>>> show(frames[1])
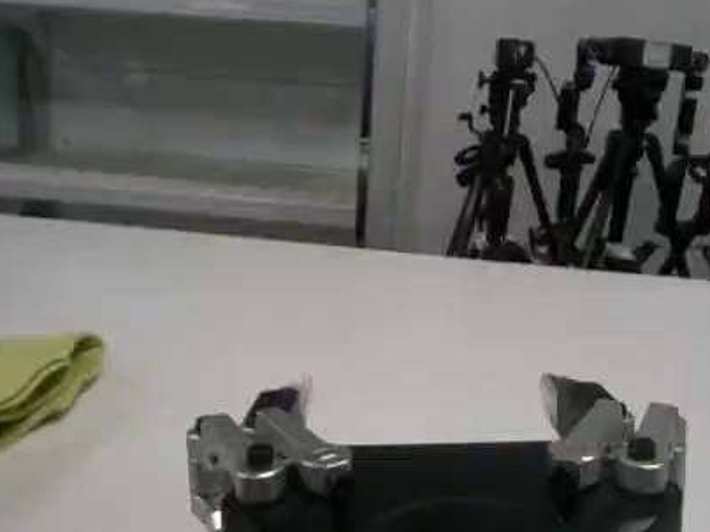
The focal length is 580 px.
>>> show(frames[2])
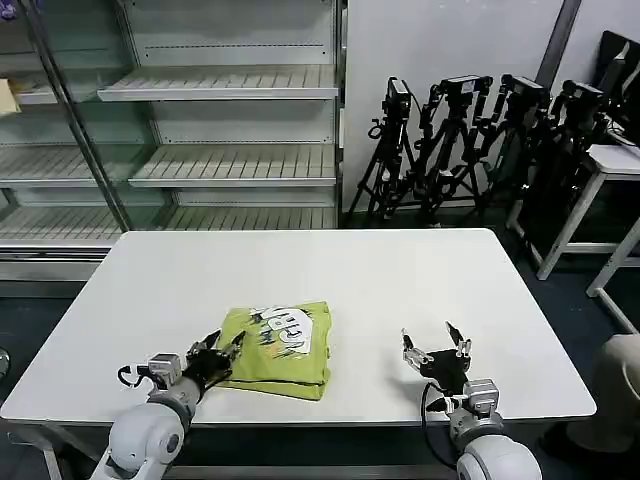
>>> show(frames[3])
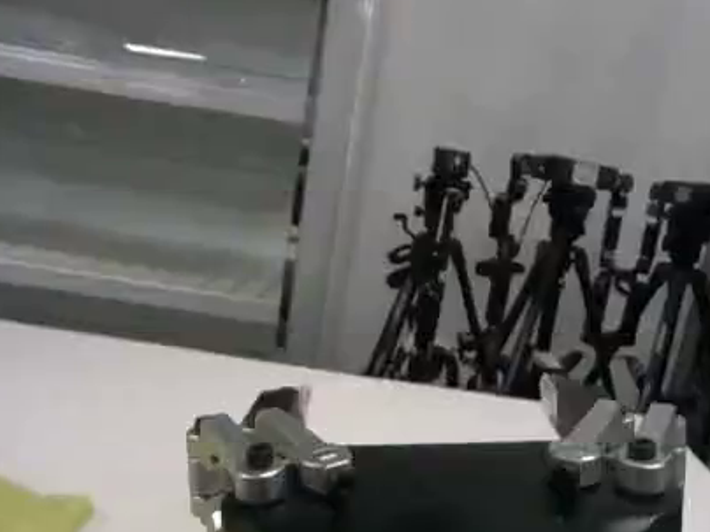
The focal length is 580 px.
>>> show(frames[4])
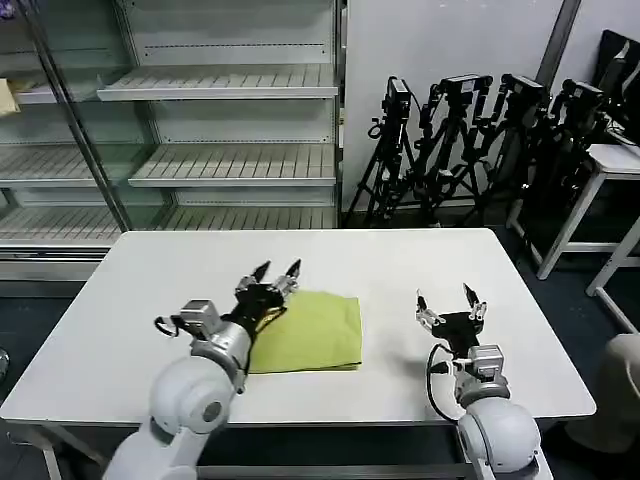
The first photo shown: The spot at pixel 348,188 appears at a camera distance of 1.28 m.
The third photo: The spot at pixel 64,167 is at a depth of 1.47 m.
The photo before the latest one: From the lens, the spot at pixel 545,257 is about 1.17 m away.
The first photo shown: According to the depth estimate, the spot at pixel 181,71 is 1.48 m from the camera.
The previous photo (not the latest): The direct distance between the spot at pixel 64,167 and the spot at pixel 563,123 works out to 1.26 m.
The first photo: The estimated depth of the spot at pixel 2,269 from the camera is 0.56 m.
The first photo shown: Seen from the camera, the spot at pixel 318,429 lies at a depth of 0.33 m.
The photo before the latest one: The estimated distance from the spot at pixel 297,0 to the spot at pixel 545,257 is 0.83 m.
